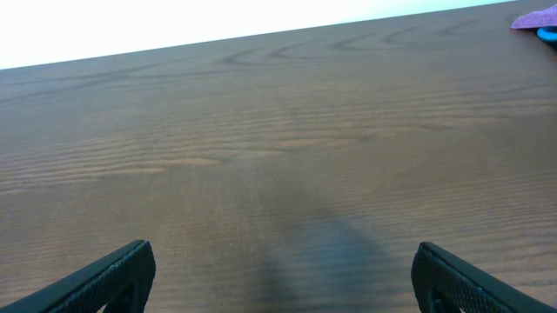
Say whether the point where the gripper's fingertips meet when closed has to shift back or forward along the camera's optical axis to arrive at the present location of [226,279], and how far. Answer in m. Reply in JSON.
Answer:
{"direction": "forward", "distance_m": 0.129}

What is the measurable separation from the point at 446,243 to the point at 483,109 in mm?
211

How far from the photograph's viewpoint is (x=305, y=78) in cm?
43.1

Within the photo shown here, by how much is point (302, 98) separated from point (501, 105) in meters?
0.252

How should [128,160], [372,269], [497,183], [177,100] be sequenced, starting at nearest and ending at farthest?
[372,269] → [497,183] → [128,160] → [177,100]

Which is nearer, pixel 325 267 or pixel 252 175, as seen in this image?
pixel 325 267

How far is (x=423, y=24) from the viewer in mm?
540

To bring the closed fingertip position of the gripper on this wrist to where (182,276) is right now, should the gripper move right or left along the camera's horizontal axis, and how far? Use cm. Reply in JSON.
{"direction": "left", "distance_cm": 8.0}

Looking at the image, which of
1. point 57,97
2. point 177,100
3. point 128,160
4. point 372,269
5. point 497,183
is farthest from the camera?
point 57,97

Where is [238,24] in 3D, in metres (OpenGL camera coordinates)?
(-0.084, 0.262, -0.558)

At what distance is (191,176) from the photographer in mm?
306

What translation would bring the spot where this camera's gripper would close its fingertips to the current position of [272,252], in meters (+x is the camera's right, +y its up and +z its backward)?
(-0.006, -0.047, -0.142)

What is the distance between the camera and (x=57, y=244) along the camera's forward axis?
0.258m

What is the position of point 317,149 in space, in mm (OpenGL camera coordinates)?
(41, 9, -321)

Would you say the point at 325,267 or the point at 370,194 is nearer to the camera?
the point at 325,267

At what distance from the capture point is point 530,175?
27.3cm

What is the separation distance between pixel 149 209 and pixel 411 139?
291 millimetres

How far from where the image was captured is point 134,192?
0.971 ft

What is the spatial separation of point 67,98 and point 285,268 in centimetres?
44.7

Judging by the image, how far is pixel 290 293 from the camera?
0.213 m

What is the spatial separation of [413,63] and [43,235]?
51.8 cm

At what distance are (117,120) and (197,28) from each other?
0.265 metres

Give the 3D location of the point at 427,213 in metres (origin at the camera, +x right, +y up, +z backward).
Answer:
(0.132, -0.051, -0.253)

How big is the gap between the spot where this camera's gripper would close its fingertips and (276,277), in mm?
142

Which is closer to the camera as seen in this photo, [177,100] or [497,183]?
[497,183]

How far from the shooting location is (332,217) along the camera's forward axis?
25.7 centimetres

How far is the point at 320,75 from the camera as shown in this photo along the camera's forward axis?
43.6 cm
